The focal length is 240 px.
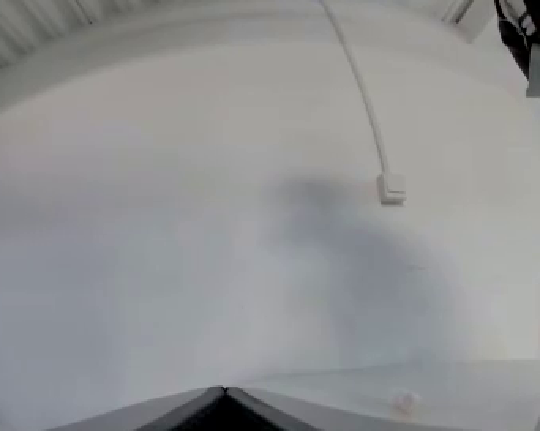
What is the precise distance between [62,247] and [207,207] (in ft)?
1.877

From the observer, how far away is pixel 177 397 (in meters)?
0.567

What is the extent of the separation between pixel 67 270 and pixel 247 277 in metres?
0.655

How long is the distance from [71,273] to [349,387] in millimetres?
1027

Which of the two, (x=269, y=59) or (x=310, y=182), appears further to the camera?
(x=269, y=59)

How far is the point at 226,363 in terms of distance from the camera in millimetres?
614

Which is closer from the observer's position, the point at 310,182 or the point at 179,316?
the point at 179,316

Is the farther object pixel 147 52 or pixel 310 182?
pixel 147 52

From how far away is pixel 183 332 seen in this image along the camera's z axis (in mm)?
630

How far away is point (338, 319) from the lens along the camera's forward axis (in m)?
0.679

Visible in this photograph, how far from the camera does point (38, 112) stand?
0.834 m

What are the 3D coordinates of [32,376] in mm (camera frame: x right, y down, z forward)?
(-930, 597, 508)

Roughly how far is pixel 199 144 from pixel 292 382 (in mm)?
839

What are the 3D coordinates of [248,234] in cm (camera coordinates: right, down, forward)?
(-6.5, 5.7, 73.0)

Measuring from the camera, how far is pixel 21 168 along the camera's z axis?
74.9cm

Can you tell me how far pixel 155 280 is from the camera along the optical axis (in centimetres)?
66.8

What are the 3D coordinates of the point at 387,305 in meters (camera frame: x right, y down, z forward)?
(0.384, 0.269, 0.704)

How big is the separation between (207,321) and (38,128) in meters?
1.178

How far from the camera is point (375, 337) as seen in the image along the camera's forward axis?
672mm

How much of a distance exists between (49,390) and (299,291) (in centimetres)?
102.9

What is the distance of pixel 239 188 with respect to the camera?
30.30 inches
